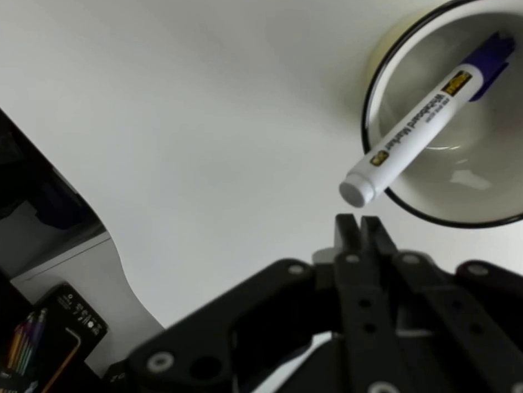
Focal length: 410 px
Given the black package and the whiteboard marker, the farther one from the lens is the black package.
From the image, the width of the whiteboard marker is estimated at 0.6 inches.
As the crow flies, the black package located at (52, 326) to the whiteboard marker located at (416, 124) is 22.0 inches.
